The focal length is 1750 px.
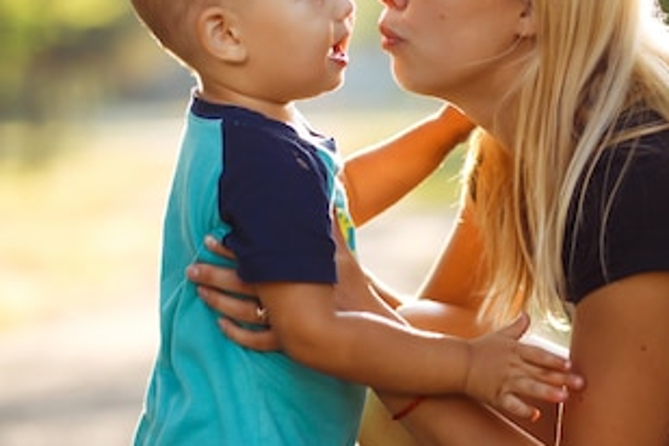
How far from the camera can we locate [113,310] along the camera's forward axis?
1342 cm

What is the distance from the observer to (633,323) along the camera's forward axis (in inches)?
94.4

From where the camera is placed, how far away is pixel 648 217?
2387 mm

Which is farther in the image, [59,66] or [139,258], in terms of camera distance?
[59,66]

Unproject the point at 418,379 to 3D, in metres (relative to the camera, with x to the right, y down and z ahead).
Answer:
(0.12, 0.23, 2.52)

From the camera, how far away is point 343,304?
257 cm

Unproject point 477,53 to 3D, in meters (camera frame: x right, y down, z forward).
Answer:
(0.22, -0.27, 2.73)

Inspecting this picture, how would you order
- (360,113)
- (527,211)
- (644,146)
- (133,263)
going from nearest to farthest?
(644,146) < (527,211) < (133,263) < (360,113)

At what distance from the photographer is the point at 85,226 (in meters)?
22.0

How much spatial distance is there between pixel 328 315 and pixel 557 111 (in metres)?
0.46

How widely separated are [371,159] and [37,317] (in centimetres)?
1028

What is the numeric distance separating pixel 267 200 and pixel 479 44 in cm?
45

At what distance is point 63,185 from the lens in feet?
105

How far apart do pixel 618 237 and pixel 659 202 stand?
0.08 metres

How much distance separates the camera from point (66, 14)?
4651 centimetres

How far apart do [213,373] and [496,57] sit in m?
0.66

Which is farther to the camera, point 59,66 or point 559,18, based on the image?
point 59,66

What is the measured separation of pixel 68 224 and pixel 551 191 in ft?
66.3

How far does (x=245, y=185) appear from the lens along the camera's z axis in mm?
2538

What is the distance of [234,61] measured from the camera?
2.69 metres

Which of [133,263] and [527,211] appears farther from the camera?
[133,263]

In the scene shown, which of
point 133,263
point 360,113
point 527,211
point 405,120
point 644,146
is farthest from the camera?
point 360,113

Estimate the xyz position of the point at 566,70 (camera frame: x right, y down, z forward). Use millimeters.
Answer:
(347, -229, 2611)
